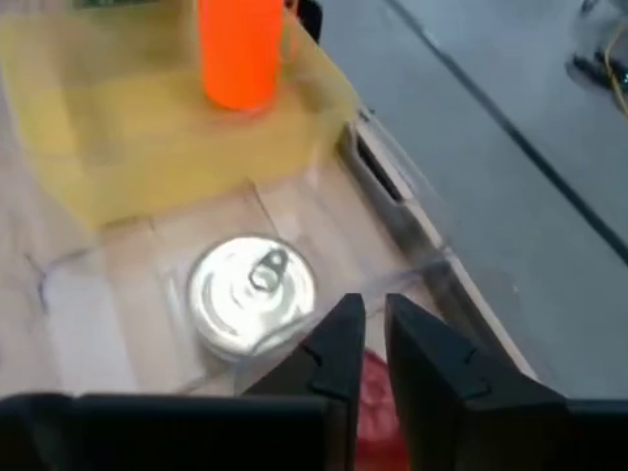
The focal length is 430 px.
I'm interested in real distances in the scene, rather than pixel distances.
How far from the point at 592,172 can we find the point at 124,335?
6.848ft

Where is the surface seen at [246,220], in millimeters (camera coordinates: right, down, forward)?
(-56, -13, 364)

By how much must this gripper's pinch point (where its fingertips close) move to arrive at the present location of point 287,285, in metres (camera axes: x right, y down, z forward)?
(-0.033, 0.014, 0.176)

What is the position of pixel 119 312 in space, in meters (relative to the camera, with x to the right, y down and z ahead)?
(-0.136, 0.054, 0.304)

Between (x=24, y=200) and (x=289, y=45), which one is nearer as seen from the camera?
(x=24, y=200)

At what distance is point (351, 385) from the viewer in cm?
6.3

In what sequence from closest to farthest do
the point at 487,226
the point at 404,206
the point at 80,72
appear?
1. the point at 404,206
2. the point at 80,72
3. the point at 487,226

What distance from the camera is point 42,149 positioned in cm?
33.1

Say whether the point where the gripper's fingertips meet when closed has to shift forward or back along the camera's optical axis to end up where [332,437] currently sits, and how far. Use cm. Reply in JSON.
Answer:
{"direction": "back", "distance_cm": 6.7}

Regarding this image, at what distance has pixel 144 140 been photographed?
0.394 meters

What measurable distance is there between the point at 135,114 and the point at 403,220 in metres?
0.272

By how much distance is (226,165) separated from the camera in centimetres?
35.0

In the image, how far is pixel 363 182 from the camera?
0.398 m

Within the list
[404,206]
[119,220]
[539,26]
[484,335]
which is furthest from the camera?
[539,26]

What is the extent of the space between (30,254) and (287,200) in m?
0.199

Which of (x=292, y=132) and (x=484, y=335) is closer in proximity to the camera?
(x=484, y=335)

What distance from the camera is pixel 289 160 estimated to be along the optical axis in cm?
38.1

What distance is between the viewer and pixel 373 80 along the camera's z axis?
6.499 ft

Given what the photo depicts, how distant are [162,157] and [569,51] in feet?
9.416

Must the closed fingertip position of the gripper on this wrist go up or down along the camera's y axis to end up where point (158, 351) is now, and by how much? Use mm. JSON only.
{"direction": "down", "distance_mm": 60}

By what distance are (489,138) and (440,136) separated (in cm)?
24.4

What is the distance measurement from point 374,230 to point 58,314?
0.819ft

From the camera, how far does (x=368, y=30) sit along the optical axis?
2216 millimetres

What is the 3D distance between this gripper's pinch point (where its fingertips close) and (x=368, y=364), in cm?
12.0

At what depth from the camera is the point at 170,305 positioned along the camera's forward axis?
313 mm

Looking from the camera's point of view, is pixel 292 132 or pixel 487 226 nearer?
pixel 292 132

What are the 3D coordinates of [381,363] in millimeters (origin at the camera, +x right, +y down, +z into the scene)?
(36, 67, 222)
